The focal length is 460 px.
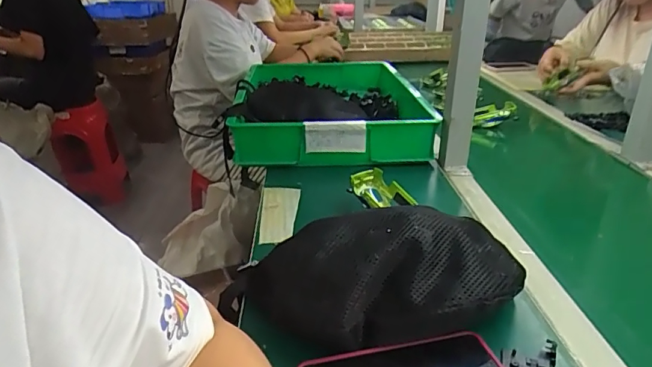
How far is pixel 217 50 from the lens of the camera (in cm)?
120.3

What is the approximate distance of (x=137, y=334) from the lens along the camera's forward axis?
10.27 inches

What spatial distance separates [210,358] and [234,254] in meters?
1.020

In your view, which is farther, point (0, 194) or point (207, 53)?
point (207, 53)

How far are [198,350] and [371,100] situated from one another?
0.816m

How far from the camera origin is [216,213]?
1372 millimetres

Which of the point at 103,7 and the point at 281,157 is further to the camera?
the point at 103,7

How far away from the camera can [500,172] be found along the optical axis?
1073 mm

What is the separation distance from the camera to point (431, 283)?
41.2cm

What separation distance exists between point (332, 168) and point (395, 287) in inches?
15.91

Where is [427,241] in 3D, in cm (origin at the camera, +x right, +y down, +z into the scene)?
(9.3, 5.3, 42.7)

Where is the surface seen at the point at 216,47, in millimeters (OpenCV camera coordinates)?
(-284, -353, 1206)

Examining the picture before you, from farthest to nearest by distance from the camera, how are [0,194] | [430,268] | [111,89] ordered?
[111,89] → [430,268] → [0,194]

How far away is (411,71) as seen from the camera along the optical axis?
1.597 m

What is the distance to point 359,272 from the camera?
16.25 inches

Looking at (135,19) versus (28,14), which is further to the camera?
(135,19)

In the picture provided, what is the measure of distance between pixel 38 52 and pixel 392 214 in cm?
184.4

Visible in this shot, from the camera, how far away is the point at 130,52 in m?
2.614

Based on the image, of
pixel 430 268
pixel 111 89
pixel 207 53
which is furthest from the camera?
pixel 111 89

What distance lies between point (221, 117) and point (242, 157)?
82mm

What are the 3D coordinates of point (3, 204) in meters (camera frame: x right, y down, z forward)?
(-0.136, 0.009, 0.195)

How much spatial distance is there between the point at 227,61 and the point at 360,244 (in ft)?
2.965

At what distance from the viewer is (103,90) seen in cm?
243.3
